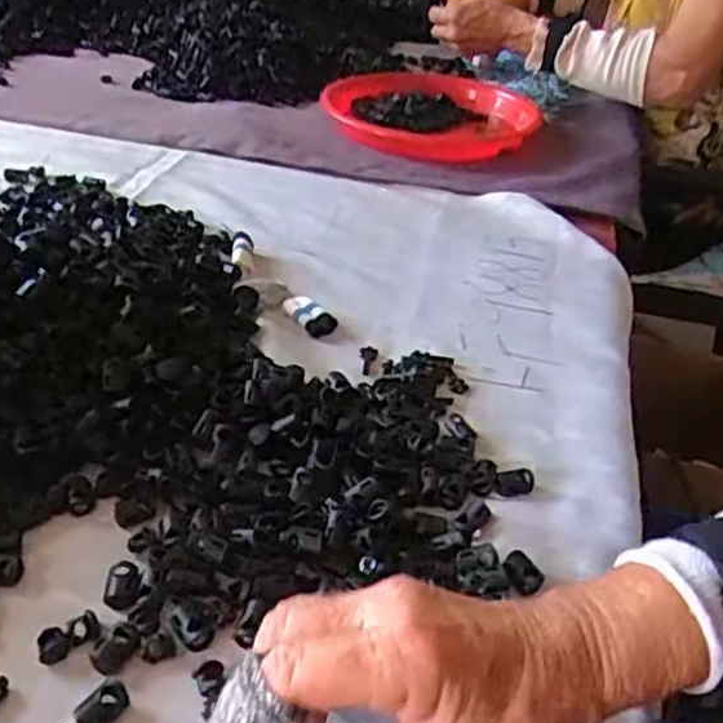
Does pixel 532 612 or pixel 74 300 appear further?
pixel 74 300

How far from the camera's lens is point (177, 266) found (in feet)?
1.74

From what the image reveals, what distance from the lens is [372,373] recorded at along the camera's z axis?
0.50 metres

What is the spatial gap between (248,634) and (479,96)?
2.177 feet

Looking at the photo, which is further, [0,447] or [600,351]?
[600,351]

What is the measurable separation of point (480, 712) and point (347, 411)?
214 millimetres

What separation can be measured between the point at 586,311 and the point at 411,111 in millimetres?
384

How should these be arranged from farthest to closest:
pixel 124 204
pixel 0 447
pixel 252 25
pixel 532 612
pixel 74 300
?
pixel 252 25
pixel 124 204
pixel 74 300
pixel 0 447
pixel 532 612

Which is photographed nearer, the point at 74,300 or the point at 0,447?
the point at 0,447

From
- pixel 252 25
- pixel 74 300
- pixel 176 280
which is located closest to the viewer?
pixel 74 300

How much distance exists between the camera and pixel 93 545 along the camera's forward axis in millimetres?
380

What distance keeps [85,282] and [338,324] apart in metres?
0.17

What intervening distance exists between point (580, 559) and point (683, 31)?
1.699ft

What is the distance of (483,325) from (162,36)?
69.3cm

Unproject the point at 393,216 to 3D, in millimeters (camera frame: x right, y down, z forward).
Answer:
(28, -128, 676)

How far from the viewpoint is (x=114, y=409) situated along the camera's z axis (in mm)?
421

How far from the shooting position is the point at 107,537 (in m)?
0.38

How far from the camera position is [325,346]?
526 millimetres

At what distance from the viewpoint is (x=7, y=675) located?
12.65 inches

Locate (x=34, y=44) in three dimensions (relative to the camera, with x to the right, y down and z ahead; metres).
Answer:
(-0.425, -0.412, 1.002)

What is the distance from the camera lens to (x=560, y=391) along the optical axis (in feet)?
1.61

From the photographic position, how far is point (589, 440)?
44.6 centimetres

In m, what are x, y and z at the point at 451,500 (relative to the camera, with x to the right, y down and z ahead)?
(0.047, 0.073, 0.403)
